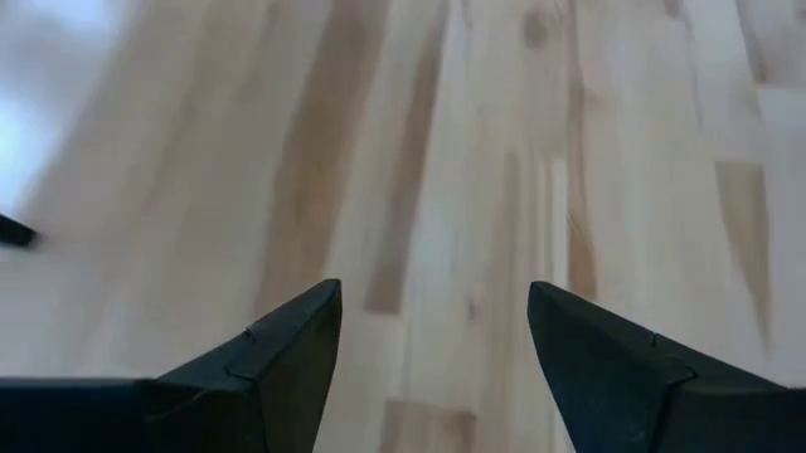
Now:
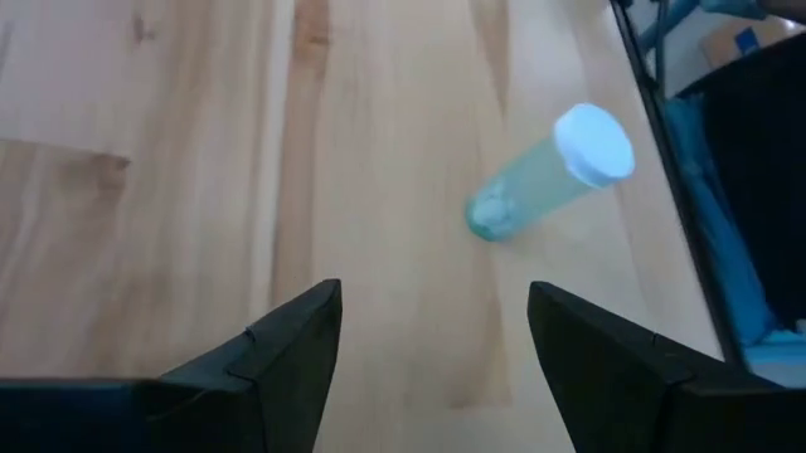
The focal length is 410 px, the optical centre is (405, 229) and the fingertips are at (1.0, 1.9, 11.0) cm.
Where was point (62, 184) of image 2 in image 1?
[445, 434]
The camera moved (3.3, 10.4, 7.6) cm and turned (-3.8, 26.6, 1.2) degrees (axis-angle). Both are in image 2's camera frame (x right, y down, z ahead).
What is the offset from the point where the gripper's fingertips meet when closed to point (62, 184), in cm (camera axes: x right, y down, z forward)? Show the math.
In image 1: (445, 434)
Lens distortion: small
Corrected for the turn = (445, 434) rotated by (3.8, -26.6, -1.2) degrees = (254, 413)
Disparity in y = 413 - 184 = 229 px
Pixels from centre = 413 - 229 = 184 px
Depth = (focal length * move down - pixels from centre * move ahead) / disparity = (410 * 10.4 - 184 * 7.6) / 229 = (4264 - 1398.4) / 229 = 2865.6 / 229 = 12.5 cm
Right of the camera = (x - centre x) * depth / focal length = (62 - 405) * 12.5 / 410 = -10.5 cm
Down from the camera = (y - centre y) * depth / focal length = (184 - 229) * 12.5 / 410 = -1.4 cm
Offset = (right, down, depth) - fingertips = (-10.5, -1.4, 12.5) - (1.0, 1.9, 11.0) = (-11.5, -3.3, 1.5) cm
If I closed now, would that point be between the fingertips? no
